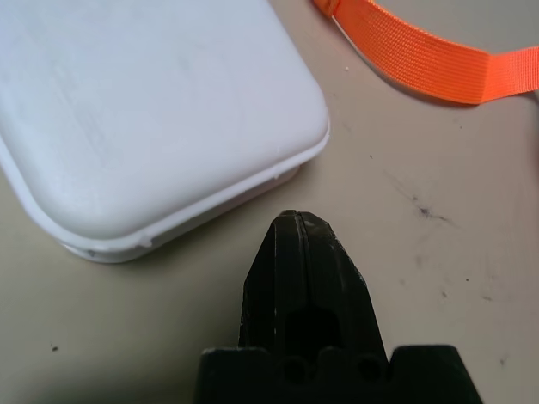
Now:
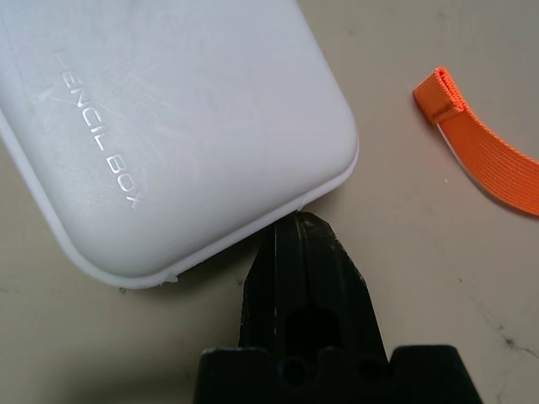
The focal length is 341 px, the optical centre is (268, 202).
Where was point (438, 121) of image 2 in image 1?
[332, 11]
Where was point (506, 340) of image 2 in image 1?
[421, 210]
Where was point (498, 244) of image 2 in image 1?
[404, 126]
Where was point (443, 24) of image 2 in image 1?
out of view
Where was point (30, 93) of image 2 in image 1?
out of view
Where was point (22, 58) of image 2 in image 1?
out of view
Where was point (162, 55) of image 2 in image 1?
out of view
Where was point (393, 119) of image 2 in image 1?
[288, 13]
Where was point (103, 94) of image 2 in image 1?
out of view
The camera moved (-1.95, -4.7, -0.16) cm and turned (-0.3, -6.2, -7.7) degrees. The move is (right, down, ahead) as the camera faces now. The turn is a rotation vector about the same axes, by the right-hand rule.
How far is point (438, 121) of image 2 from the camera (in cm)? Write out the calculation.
In image 1: (332, 11)
Lens distortion: small
Without the rotation = (332, 11) rotated by (0.3, 6.2, 7.7) degrees = (398, 16)
Disparity in y = 16 - 121 = -105 px
Pixels from centre = 16 - 202 = -186 px
Depth = (focal length · move down - pixels from centre · move ahead) / disparity = (341 · (-4.7) - (-186) · (-0.16)) / (-105) = (-1602.7 - 29.76) / (-105) = -1632.46 / (-105) = 15.5 cm
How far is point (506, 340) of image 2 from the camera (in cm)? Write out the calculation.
In image 1: (421, 210)
Lens distortion: small
Without the rotation = (421, 210) rotated by (0.3, 6.2, 7.7) degrees = (465, 233)
Disparity in y = 233 - 340 = -107 px
Pixels from centre = 233 - 202 = 31 px
Depth = (focal length · move down - pixels from centre · move ahead) / disparity = (341 · (-4.7) - 31 · (-0.16)) / (-107) = (-1602.7 - (-4.96)) / (-107) = -1597.74 / (-107) = 14.9 cm
